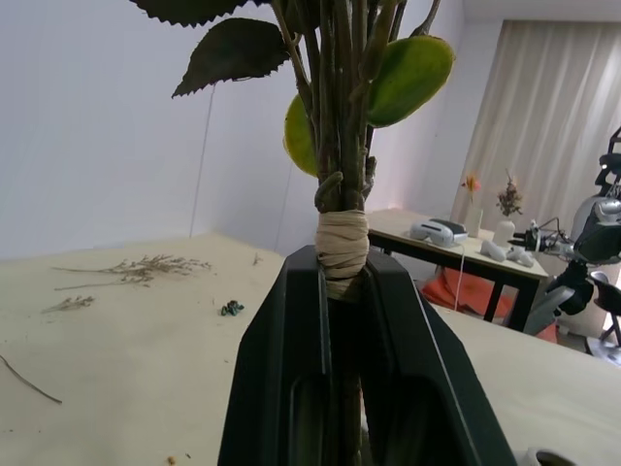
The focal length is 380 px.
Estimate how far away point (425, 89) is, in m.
0.086
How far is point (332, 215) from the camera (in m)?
0.082
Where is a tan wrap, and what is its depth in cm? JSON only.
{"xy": [342, 249], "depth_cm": 8.2}
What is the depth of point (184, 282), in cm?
58.9
